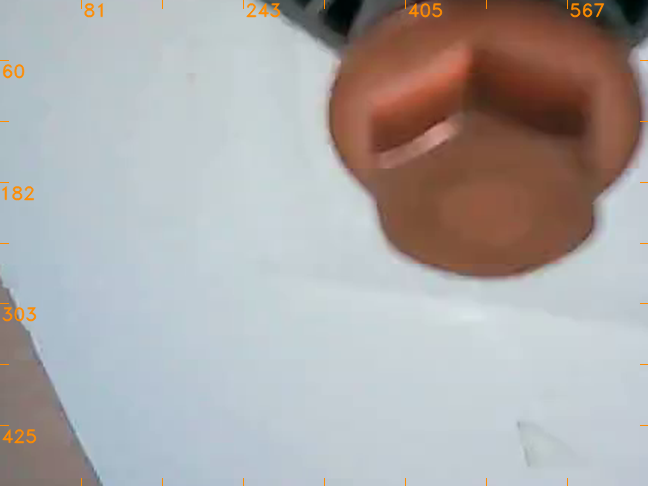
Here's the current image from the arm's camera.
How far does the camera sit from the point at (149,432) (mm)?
229 millimeters
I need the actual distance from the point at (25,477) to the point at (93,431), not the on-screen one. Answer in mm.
26 millimeters
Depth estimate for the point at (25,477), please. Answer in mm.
223 millimeters
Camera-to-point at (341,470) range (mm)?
247 millimeters
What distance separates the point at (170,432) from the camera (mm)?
231 millimeters
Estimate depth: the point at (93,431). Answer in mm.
226 millimeters
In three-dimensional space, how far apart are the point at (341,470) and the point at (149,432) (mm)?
69 millimeters
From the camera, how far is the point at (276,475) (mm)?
241 millimeters
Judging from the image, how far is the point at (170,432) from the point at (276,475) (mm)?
40 millimeters
